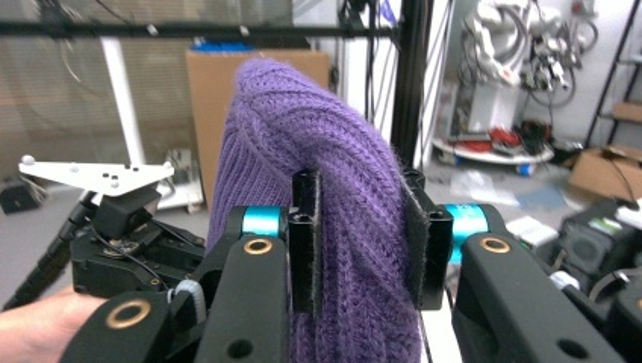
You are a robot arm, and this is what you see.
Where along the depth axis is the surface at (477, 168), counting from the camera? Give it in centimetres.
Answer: 262.2 cm.
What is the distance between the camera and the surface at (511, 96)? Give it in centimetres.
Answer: 261.6 cm.
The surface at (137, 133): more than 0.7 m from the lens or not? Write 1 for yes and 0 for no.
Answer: 1
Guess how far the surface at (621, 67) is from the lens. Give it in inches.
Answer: 94.7 in.
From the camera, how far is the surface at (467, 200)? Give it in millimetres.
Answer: 2130 mm.
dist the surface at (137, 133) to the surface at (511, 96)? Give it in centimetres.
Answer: 269.1 cm.
